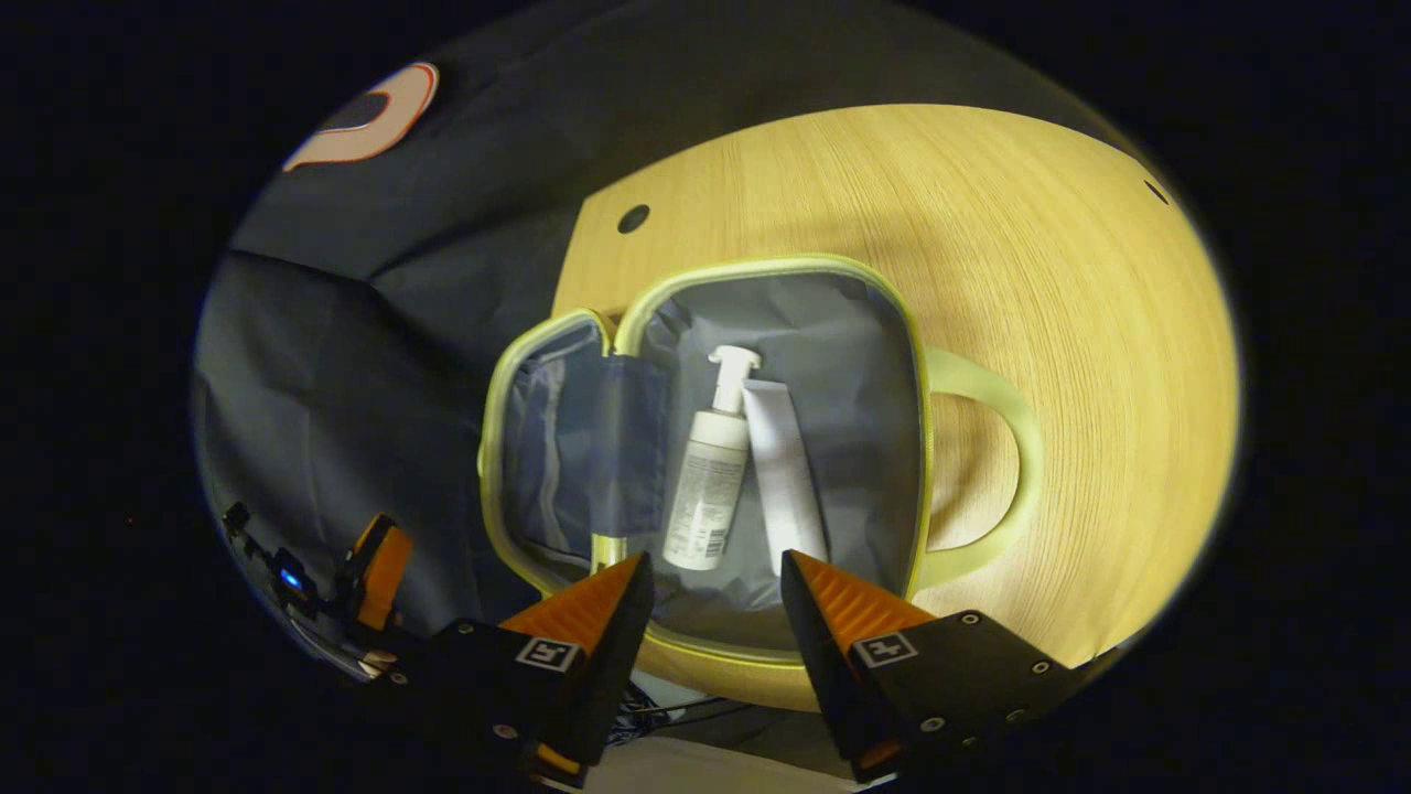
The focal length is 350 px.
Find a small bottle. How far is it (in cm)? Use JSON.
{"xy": [718, 442], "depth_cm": 23.6}
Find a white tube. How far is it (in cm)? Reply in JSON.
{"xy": [776, 439], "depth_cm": 22.7}
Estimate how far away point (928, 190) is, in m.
0.229
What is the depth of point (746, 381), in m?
0.241
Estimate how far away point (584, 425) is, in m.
0.308
